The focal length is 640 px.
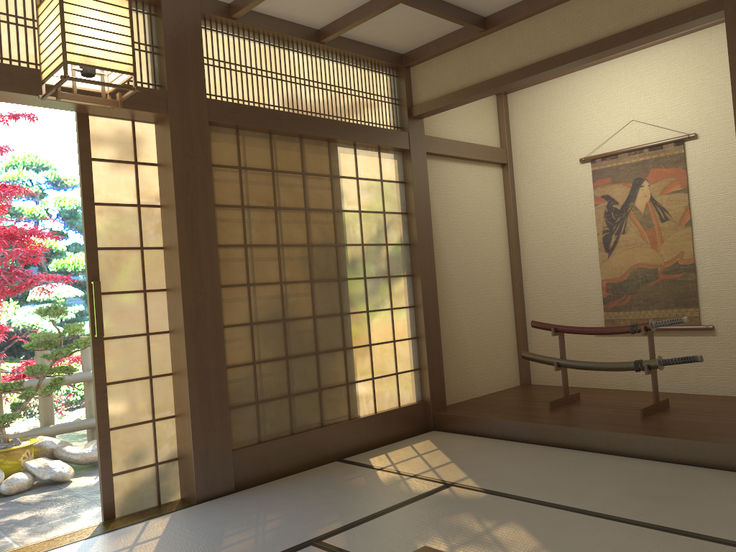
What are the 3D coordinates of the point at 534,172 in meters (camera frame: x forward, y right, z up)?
(5.90, 1.54, 0.96)

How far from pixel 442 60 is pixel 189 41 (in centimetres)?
199

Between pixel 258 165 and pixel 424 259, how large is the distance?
160 centimetres

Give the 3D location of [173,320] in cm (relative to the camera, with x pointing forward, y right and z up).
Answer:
(372, -114, -26)

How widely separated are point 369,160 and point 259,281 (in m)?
1.38

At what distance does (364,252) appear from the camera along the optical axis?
478 cm

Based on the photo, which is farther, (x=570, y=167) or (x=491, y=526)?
(x=570, y=167)

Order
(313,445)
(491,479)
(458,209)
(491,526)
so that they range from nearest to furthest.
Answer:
(491,526), (491,479), (313,445), (458,209)

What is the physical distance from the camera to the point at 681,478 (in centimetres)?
338

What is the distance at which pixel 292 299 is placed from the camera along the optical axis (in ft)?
14.1

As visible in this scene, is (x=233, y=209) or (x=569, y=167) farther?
(x=569, y=167)

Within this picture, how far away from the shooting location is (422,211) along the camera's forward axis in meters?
5.12

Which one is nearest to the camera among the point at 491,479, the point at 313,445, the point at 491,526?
the point at 491,526

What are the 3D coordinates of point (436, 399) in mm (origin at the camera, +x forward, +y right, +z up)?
(5072, 546, -981)

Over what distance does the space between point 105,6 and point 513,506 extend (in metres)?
2.77

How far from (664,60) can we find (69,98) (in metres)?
4.60

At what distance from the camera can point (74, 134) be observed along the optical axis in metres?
9.40

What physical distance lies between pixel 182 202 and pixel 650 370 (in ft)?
10.8

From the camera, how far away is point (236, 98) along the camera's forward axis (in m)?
4.10

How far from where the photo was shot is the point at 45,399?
5.66 metres

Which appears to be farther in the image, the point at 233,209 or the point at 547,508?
the point at 233,209

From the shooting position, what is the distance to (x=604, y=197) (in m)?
5.39

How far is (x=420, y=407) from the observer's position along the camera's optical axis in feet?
16.4
